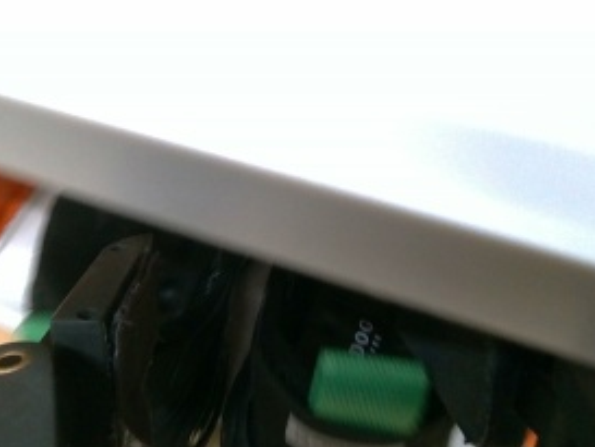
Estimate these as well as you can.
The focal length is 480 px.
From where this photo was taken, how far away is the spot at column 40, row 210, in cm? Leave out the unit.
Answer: 21.6
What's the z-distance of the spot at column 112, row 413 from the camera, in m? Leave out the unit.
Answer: 0.068
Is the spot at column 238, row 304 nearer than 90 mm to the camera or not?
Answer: nope
